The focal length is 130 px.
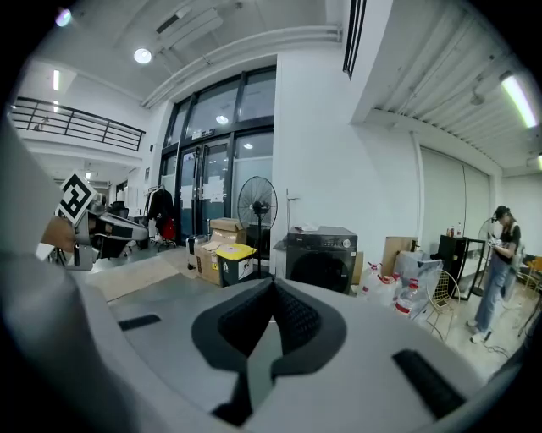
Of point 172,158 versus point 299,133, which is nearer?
point 299,133

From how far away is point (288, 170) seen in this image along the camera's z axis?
1.821 meters

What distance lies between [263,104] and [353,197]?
2.528m

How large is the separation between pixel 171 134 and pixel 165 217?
2735 millimetres

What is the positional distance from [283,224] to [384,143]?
6.673 ft

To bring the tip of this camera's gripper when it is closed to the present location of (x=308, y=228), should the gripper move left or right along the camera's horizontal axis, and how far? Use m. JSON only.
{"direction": "right", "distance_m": 0.346}

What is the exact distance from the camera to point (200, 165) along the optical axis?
257.5 cm

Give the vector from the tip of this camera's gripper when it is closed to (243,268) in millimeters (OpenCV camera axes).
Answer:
(-334, 543, 1275)

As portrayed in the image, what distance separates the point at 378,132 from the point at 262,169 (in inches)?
80.66

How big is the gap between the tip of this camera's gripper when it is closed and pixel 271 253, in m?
1.915

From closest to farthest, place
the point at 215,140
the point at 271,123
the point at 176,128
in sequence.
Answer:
the point at 271,123 < the point at 215,140 < the point at 176,128

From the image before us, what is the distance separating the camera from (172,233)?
2.589m

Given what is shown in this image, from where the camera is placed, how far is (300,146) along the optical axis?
1756mm

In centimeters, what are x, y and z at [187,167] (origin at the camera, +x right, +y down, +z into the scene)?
(-213.9, -121.4, 273.8)

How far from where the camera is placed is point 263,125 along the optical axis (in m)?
2.114

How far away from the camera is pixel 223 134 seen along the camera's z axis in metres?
2.366

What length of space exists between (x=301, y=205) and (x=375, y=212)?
1.099 meters

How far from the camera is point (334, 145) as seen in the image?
1.637m

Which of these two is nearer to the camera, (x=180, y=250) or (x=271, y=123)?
(x=271, y=123)

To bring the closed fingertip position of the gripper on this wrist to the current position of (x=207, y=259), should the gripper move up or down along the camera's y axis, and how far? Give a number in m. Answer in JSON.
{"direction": "down", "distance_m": 0.521}

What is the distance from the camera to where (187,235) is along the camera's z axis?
9.223ft

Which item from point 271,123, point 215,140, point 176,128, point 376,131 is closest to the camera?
point 376,131

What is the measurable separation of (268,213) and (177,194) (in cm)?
260.6

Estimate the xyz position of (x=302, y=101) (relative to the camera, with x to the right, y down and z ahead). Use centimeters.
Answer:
(49.1, -192.1, 169.3)

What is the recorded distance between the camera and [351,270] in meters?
0.967

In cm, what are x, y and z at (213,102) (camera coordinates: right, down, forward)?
(-154.9, -296.6, 250.0)

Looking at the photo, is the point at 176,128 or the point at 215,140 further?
the point at 176,128
